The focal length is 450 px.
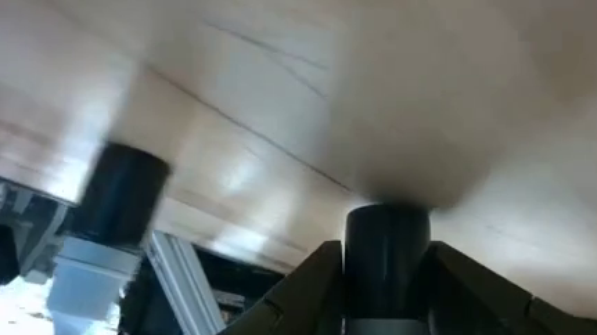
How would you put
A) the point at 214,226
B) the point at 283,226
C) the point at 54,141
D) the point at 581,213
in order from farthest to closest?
the point at 214,226 > the point at 283,226 > the point at 54,141 > the point at 581,213

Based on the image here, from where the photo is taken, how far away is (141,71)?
0.07 meters

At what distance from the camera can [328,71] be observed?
0.06 metres

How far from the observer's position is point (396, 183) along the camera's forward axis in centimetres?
8.6

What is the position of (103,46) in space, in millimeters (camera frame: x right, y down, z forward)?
(-27, -17, 66)

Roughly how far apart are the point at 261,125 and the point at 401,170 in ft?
0.09

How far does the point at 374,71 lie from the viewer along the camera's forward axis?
0.170 feet

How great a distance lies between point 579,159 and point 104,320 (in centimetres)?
10.5

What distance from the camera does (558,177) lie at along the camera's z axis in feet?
0.21

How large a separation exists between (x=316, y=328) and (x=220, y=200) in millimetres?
84

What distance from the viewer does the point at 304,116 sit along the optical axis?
0.227ft

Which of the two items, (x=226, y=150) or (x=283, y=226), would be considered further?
(x=283, y=226)

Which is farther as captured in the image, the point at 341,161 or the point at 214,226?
the point at 214,226

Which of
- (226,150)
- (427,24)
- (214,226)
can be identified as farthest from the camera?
(214,226)

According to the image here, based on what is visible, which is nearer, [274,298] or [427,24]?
[427,24]

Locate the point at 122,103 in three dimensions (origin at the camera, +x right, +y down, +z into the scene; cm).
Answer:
(-3.1, -1.1, 8.6)

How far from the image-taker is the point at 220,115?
0.256ft

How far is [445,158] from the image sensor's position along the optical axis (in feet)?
0.23

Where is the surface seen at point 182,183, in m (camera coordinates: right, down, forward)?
(-0.033, 0.005, 0.135)

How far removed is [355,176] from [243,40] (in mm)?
43

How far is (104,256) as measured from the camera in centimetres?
10.8

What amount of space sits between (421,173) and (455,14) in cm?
4.1

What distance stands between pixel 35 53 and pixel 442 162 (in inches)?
2.60
